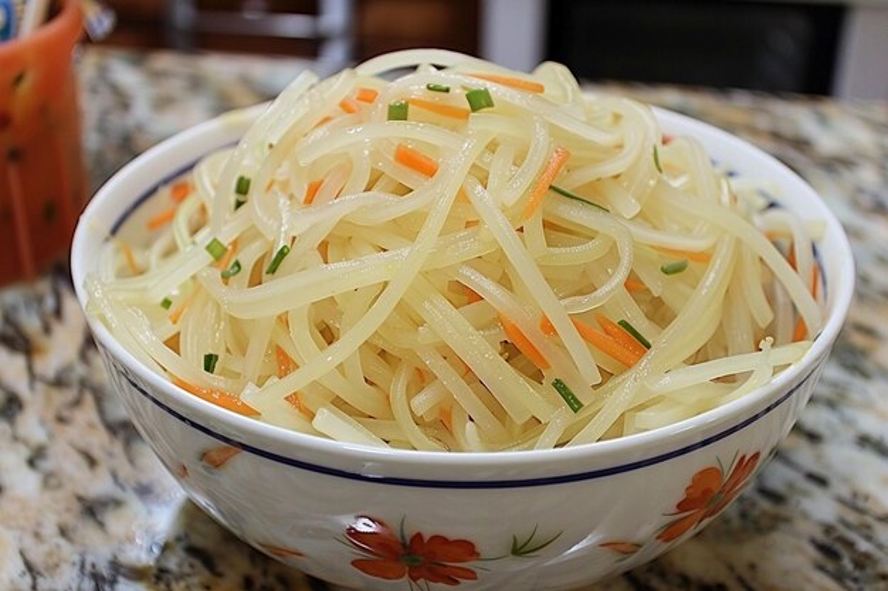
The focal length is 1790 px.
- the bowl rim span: 16.0 centimetres.
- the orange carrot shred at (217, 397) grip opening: 0.3 centimetres.
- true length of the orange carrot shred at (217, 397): 2.1 centimetres.
